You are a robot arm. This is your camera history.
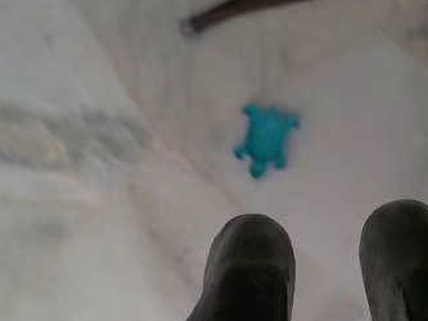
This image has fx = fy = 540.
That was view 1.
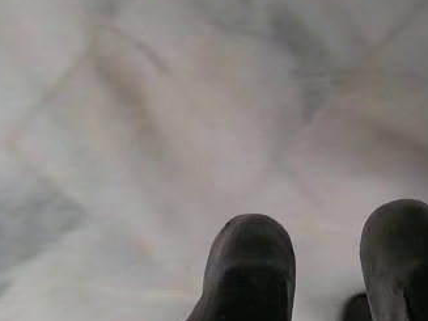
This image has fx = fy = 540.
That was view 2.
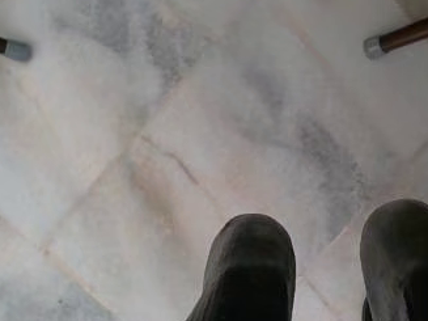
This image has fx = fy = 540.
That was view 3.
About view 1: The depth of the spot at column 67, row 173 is 699 millimetres.
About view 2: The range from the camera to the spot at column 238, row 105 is 682 millimetres.
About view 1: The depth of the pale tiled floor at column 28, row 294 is 679 millimetres.
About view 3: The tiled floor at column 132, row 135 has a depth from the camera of 719 millimetres.
